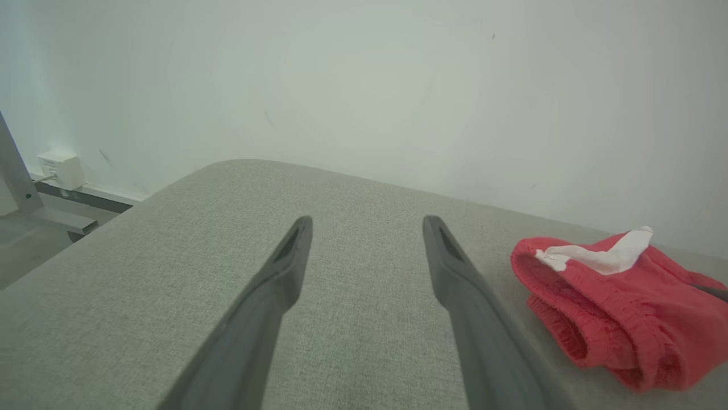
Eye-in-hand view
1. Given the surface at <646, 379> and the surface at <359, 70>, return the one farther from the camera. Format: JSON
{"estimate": "surface at <359, 70>"}
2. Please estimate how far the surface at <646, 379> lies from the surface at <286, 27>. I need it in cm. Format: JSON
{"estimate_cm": 61}
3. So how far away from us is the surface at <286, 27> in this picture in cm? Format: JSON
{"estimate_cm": 48}
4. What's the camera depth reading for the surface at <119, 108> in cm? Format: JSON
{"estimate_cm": 60}
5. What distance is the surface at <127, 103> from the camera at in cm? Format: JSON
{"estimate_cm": 59}
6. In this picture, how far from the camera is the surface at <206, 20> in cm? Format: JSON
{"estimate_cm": 50}
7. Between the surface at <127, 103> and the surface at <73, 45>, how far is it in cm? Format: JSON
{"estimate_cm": 16}
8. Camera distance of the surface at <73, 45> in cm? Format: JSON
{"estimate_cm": 55}
